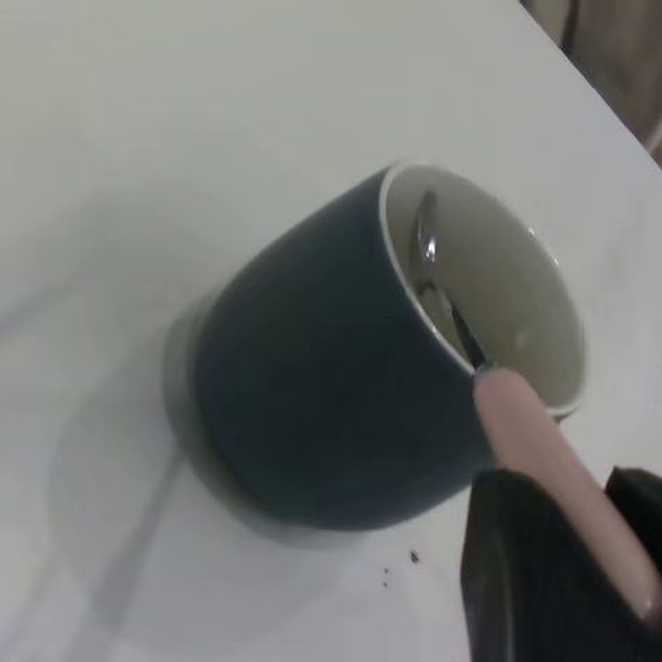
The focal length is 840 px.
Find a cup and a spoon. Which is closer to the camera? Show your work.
Cup: at (331, 375), depth: about 21.8 cm
Spoon: at (424, 237), depth: about 24.7 cm
Depths: 21.8 < 24.7
Closer to the camera: cup
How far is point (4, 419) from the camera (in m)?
0.224
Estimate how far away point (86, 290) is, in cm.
26.2
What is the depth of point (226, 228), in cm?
31.9
